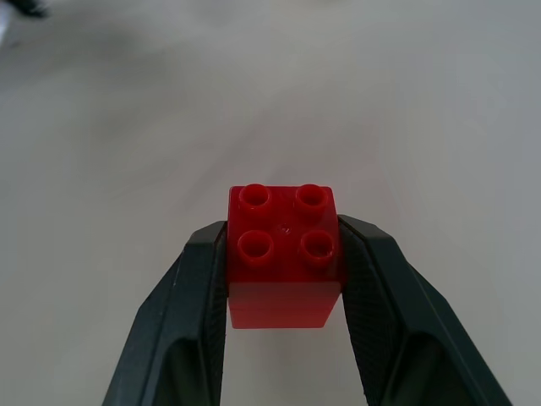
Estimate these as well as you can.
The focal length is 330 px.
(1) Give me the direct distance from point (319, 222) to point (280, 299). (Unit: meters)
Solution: That's roughly 0.023 meters.
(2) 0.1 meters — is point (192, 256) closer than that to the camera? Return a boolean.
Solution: true
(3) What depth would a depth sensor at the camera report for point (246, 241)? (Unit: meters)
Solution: 0.082 meters or so.
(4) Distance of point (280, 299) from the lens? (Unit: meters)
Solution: Roughly 0.088 meters.
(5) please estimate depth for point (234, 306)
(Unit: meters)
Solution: I'd say 0.092 meters.
